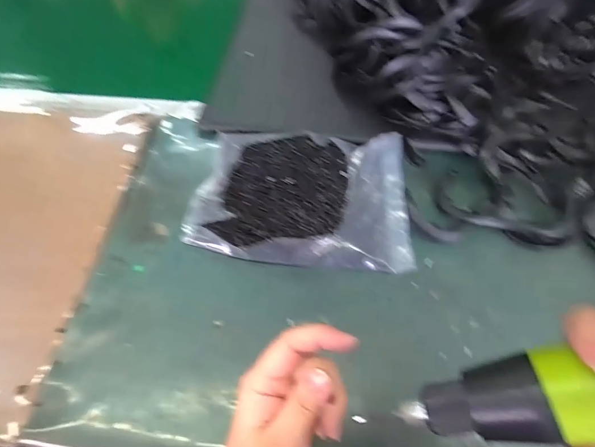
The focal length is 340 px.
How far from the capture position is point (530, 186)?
19.42 inches

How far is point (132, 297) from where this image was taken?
42.5 centimetres

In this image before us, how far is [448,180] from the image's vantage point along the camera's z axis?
519mm

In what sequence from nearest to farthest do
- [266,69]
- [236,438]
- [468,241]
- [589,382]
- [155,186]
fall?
[589,382] → [236,438] → [468,241] → [155,186] → [266,69]

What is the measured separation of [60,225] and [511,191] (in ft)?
2.483

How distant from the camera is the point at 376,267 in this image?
440mm

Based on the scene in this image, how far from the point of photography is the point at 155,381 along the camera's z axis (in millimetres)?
379

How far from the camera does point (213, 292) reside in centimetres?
44.4

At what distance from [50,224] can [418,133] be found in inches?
25.96

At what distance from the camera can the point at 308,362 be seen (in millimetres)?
227

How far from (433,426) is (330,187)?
338mm

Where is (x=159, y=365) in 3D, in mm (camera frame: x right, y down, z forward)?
(-160, 165, 390)

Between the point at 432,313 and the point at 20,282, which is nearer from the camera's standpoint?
the point at 432,313

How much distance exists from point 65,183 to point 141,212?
24.2cm

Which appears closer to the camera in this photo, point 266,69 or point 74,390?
point 74,390

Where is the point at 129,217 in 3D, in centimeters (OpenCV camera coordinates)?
(-24.3, -0.8, 48.9)

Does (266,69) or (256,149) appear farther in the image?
(266,69)

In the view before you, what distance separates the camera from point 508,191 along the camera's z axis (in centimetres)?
49.0

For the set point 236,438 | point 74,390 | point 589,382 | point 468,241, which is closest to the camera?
point 589,382

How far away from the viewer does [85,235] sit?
64.4 cm

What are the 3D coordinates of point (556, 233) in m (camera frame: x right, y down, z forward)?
(0.351, 0.014, 0.455)

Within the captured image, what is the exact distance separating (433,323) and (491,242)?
0.139 meters

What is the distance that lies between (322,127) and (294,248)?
1.438 feet
